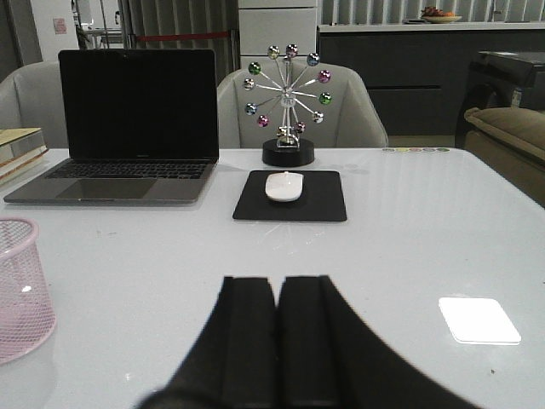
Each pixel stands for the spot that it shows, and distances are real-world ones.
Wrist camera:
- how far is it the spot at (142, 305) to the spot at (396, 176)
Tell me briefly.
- approx 19.5 in
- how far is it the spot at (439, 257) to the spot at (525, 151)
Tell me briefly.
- approx 38.1 in
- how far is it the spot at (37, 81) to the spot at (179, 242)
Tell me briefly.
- approx 35.4 in
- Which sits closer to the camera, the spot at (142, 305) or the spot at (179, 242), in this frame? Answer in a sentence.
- The spot at (142, 305) sits closer.
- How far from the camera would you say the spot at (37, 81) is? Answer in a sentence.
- It's 45.9 in away.
